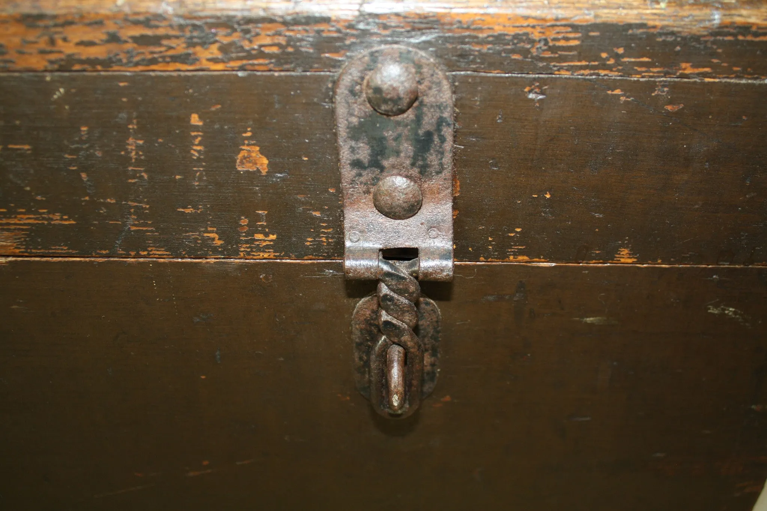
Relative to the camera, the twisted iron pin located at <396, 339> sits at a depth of 27.3 centimetres.
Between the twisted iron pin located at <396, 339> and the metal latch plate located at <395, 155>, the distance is 7.5 centimetres.
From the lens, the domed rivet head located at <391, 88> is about 24.2 centimetres away.
